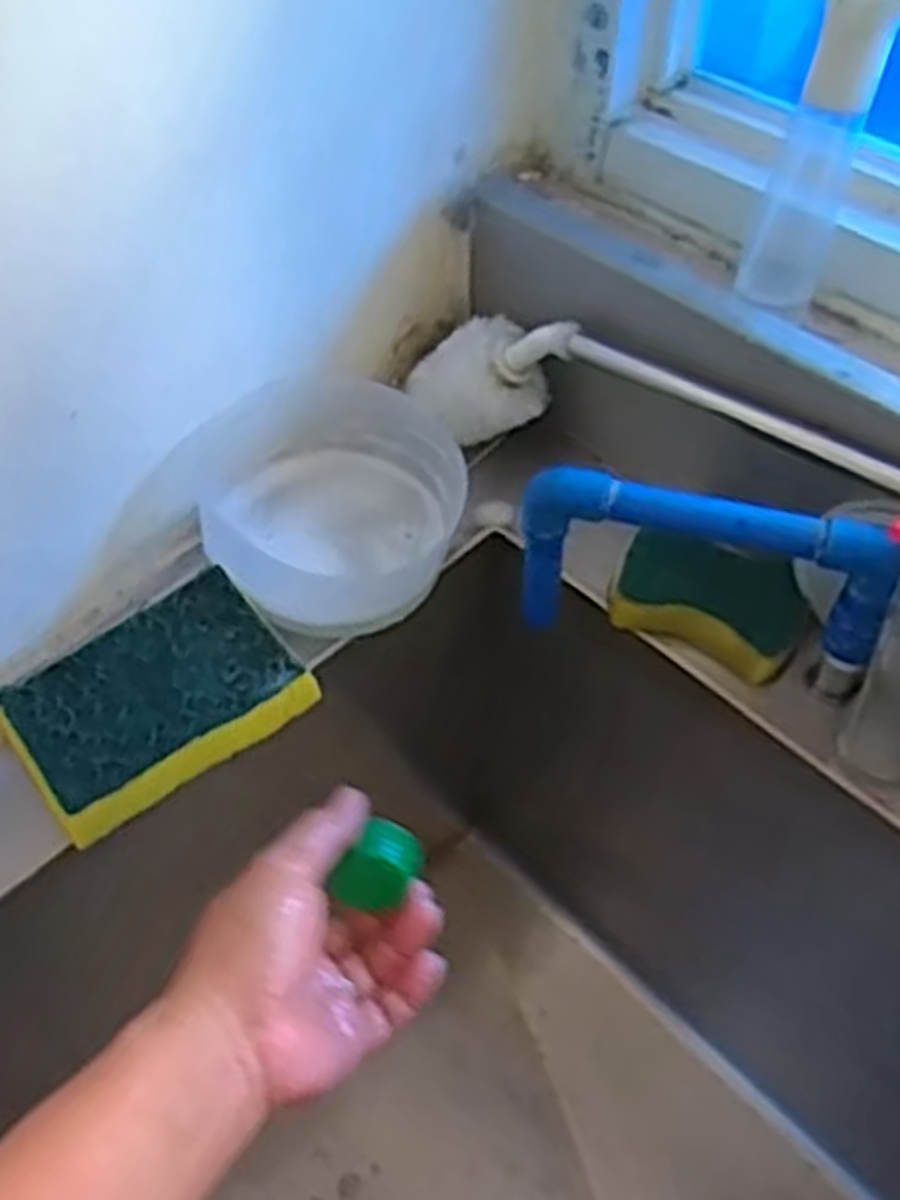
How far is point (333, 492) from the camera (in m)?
0.66
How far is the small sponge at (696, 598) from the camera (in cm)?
63.0
